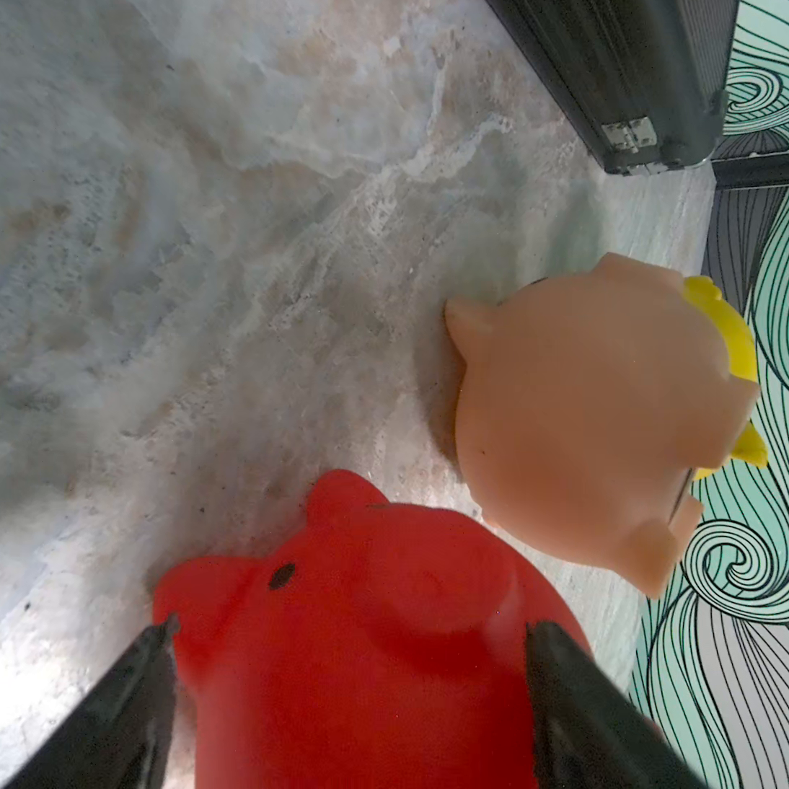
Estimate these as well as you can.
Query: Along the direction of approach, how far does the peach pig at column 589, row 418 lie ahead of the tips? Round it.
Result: 0.08 m
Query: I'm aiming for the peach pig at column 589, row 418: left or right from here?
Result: Right
